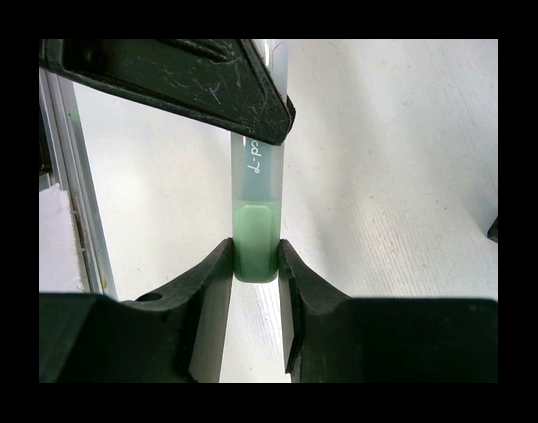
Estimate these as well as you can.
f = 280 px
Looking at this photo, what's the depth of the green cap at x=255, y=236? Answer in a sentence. The estimated depth of the green cap at x=255, y=236 from the camera is 133 mm.
